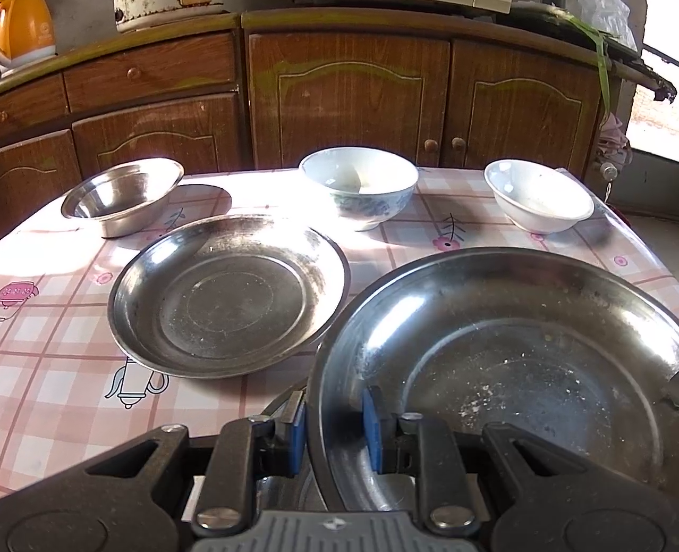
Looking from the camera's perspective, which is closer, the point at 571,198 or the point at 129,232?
the point at 129,232

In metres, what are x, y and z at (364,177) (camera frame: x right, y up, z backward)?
(0.031, 0.123, -0.486)

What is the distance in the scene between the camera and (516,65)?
658 millimetres

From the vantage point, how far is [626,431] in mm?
150

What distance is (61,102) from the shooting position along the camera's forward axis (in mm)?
622

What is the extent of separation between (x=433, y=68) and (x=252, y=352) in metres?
0.632

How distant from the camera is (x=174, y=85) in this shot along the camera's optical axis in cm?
65.3

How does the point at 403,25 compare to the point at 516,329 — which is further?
the point at 403,25

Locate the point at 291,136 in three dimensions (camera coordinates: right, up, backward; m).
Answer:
(-0.092, 0.271, -0.733)

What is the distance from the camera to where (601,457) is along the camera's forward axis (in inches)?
5.69

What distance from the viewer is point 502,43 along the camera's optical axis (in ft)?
2.072

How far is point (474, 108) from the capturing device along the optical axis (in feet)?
2.343

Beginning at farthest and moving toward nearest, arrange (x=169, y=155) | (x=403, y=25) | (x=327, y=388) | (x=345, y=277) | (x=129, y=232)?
(x=169, y=155) → (x=403, y=25) → (x=129, y=232) → (x=345, y=277) → (x=327, y=388)

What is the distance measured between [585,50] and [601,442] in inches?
32.20

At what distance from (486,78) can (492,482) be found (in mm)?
787

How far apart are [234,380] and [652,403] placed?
27.5 centimetres

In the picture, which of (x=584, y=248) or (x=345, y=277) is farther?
(x=584, y=248)

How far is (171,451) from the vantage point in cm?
7.8

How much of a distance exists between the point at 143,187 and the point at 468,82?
0.608 meters

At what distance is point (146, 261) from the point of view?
358 millimetres

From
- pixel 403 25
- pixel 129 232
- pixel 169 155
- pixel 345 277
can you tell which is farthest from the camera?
pixel 169 155

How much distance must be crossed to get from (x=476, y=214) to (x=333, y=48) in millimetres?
409

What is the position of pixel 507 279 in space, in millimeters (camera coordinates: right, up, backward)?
(97, -1, -216)
